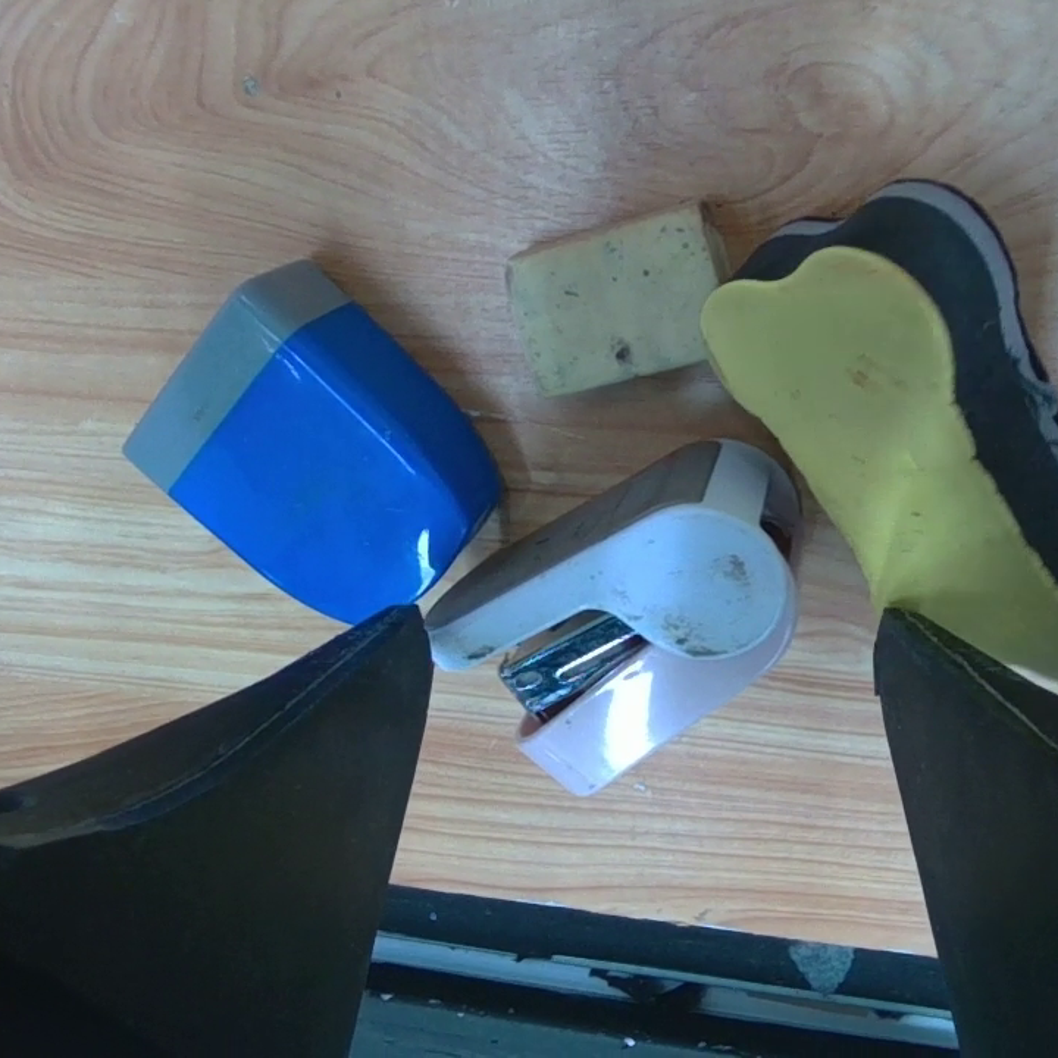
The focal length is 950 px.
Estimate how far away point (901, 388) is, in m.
0.118
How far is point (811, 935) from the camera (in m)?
0.202
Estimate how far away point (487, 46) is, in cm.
13.7
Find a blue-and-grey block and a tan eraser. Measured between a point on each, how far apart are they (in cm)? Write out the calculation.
Blue-and-grey block: pixel (313, 448), depth ≈ 14.8 cm
Tan eraser: pixel (617, 299), depth ≈ 13.7 cm
Offset across the image ≈ 5.2 cm
Depth offset = 14.8 − 13.7 = 1.1 cm
Straight-line distance = √(offset across the image² + depth offset²) = √(5.2² + 1.1²) = 5.3 cm
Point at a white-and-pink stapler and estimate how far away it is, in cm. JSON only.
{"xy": [639, 600], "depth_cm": 14.2}
